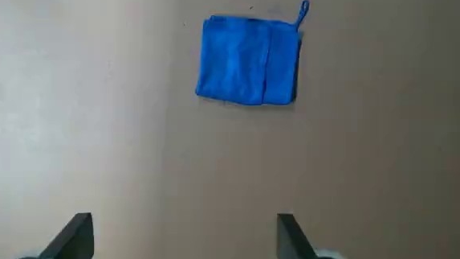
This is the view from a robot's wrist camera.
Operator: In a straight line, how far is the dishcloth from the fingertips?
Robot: 0.43 meters
